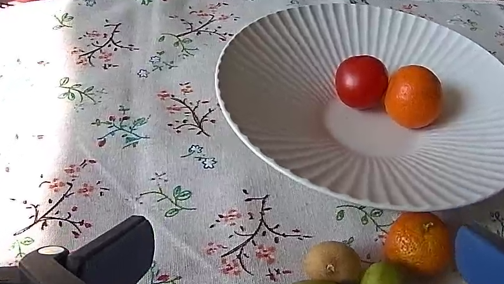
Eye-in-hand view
1. Not the length, the width: how wide is the orange at pixel 413,100?
3.8 cm.
2. Not the length, the width: how wide is the red tomato?
3.5 cm.
3. Work out how far the white ribbed plate is from the camera's viewpoint.
30.6 cm.
